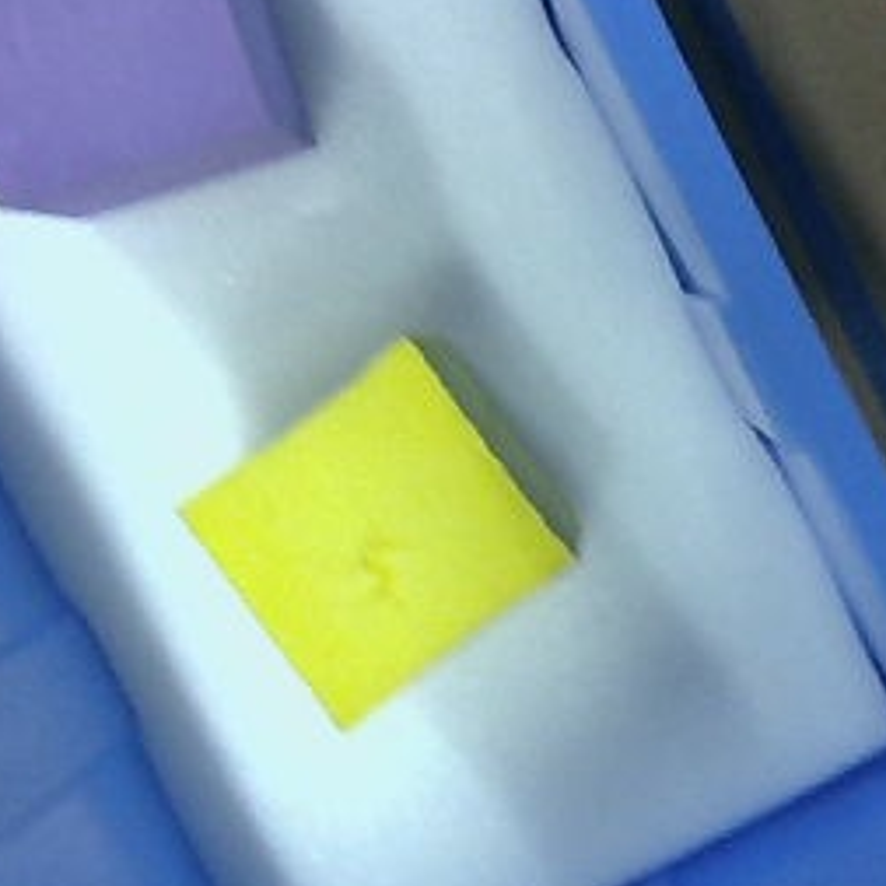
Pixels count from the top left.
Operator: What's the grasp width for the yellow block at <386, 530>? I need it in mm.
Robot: About 63 mm
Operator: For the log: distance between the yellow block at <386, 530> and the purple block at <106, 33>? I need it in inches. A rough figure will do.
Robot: About 5 in
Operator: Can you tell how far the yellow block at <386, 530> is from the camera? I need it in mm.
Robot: About 352 mm
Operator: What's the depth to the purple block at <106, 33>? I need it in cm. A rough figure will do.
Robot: About 35 cm
